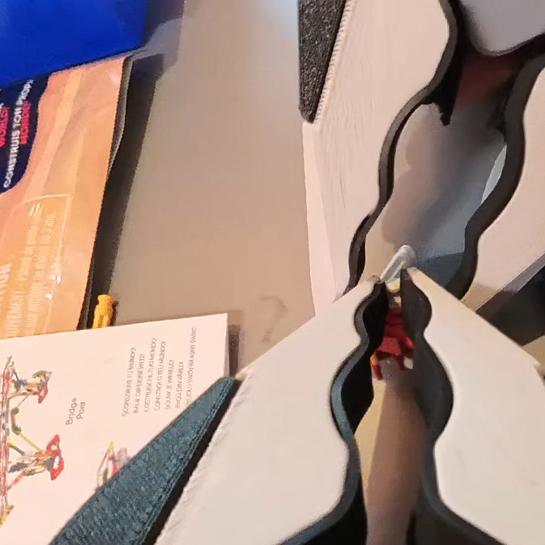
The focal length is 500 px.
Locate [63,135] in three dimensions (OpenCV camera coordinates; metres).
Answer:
(-0.087, -0.058, 0.266)

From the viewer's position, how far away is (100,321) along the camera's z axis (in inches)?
8.77

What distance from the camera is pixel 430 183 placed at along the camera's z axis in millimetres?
190

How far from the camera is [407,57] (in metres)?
0.117

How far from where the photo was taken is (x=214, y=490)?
0.244ft

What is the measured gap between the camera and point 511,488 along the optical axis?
0.063m

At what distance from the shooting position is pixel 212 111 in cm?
26.2

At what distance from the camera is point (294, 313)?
0.191 meters

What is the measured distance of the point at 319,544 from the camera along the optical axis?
6.3 cm

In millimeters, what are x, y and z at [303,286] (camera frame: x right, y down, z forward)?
(14, 6, 194)

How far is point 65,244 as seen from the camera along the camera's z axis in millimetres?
239
